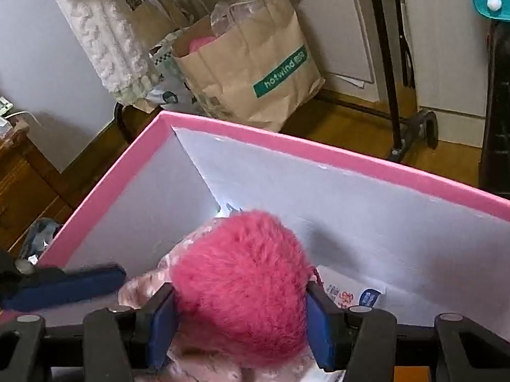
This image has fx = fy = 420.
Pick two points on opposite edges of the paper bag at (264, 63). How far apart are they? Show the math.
True size ≈ 30.5 cm
Endpoints: (194, 93), (307, 46)
Size in pixels = √((307 − 194)² + (93 − 46)²) = 122 px
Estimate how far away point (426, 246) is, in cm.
17.2
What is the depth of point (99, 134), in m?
1.435
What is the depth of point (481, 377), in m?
0.063
